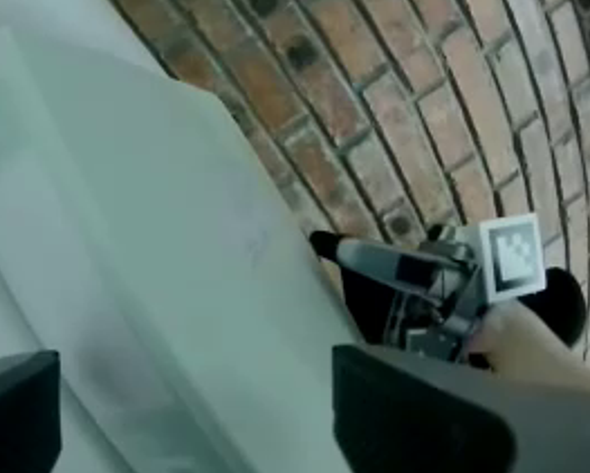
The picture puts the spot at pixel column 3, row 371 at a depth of 5.2 centimetres.
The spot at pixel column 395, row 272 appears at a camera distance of 26.1 centimetres.
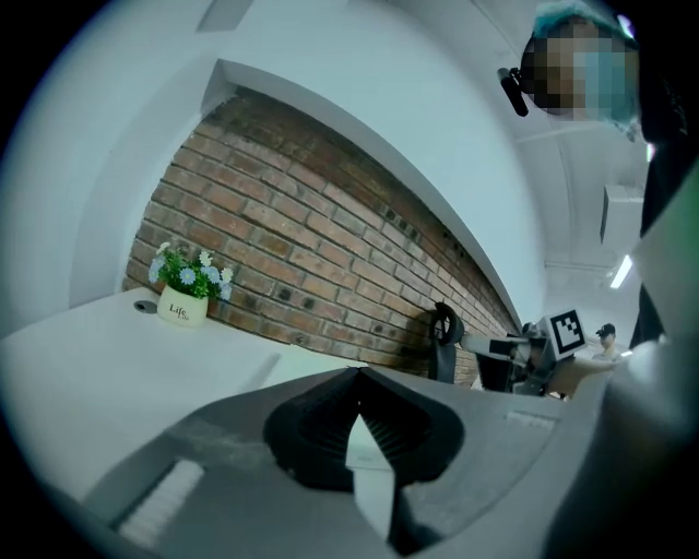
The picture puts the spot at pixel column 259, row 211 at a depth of 39.9 centimetres.
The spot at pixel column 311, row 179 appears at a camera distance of 44.6 centimetres.
